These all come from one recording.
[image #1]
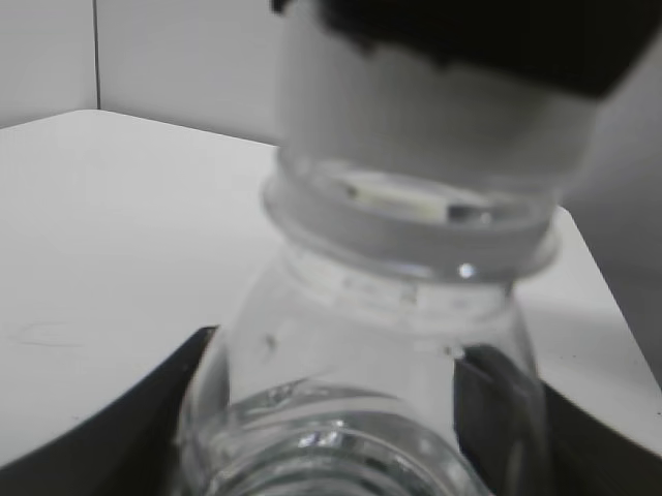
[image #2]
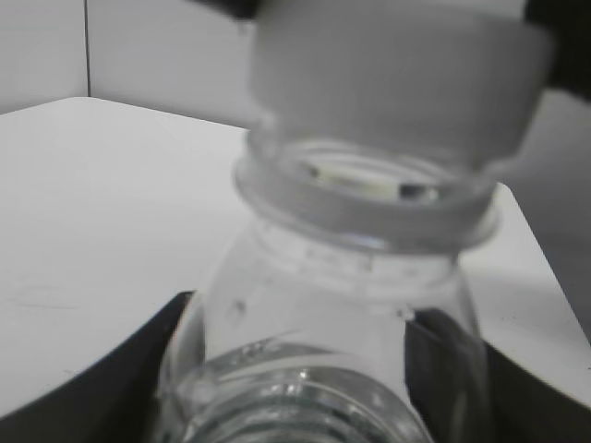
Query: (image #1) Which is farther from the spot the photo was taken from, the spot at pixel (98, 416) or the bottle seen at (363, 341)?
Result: the bottle seen at (363, 341)
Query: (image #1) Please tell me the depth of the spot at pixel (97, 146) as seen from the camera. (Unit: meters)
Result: 0.509m
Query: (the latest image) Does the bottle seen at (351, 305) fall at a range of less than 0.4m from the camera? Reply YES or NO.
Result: YES
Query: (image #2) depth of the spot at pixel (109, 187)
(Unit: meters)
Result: 0.389m
